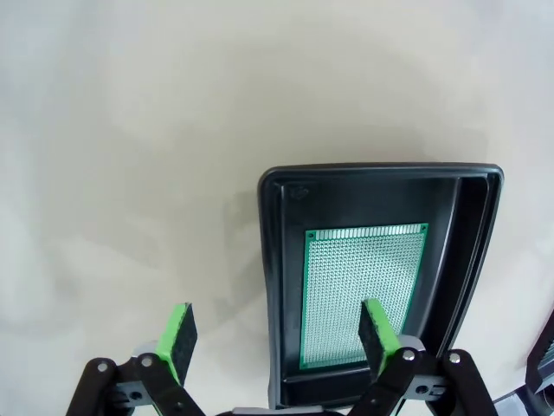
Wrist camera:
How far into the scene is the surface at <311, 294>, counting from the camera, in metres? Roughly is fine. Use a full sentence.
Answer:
From where the picture was taken, the surface at <311, 294> is about 0.20 metres away.
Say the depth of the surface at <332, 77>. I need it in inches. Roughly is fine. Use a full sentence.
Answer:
From the viewpoint of this photo, the surface at <332, 77> is 6 inches away.
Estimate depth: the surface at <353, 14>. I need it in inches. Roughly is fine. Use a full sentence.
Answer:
The distance between the lens and the surface at <353, 14> is 5 inches.
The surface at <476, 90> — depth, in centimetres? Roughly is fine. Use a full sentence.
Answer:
The surface at <476, 90> lies at roughly 15 centimetres from the camera.
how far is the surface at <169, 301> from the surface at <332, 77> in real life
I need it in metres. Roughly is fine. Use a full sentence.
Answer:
A straight line from the surface at <332, 77> to the surface at <169, 301> would be 0.17 metres long.
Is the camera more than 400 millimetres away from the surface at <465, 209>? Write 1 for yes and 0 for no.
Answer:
0
